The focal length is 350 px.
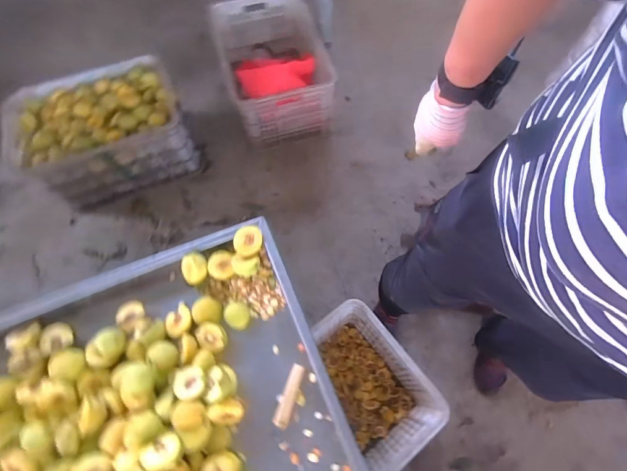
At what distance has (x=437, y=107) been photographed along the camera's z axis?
18.53 inches

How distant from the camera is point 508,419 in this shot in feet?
3.273

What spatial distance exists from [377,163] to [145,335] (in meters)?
0.998

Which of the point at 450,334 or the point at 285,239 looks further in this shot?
the point at 285,239

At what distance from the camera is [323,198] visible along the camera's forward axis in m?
1.330

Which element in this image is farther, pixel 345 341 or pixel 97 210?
pixel 97 210

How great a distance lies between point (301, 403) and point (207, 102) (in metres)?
1.404

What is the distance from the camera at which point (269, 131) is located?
133.1 cm

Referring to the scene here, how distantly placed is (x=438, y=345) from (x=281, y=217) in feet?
2.269

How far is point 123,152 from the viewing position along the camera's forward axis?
120.9 centimetres

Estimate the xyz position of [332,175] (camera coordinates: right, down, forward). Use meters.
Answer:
(0.079, -0.236, 1.362)

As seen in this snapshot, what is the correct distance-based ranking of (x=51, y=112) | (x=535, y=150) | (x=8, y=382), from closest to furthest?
(x=535, y=150), (x=8, y=382), (x=51, y=112)

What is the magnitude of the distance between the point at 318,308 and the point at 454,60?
35.36 inches

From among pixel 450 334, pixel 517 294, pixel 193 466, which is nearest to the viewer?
pixel 517 294

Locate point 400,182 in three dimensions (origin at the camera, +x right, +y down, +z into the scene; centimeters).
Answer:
(34.1, -20.4, 132.9)

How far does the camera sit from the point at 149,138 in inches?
47.44

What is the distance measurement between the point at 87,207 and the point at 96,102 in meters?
0.393

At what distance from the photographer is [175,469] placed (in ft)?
1.993

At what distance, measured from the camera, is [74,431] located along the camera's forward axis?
65.8 cm

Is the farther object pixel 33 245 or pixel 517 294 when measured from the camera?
pixel 33 245

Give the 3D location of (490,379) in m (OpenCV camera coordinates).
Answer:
(0.526, 0.426, 1.000)

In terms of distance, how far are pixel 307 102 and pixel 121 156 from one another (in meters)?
0.663

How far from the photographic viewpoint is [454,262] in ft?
1.702
